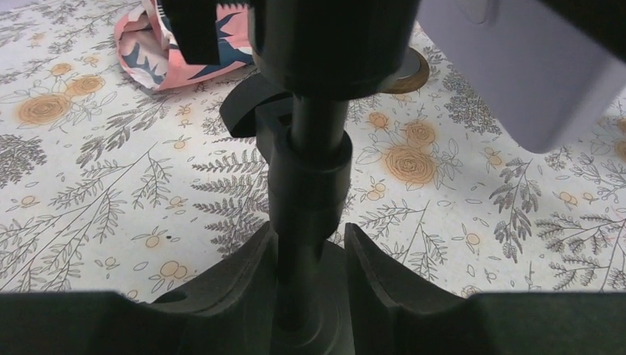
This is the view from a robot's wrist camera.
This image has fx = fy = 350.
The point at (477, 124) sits 12.8 inches from the camera.
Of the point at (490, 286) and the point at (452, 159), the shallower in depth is the point at (490, 286).
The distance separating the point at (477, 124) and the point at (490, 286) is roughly 6.5 inches.
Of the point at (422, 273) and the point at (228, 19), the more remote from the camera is the point at (228, 19).
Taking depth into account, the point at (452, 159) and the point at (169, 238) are 9.1 inches apart.
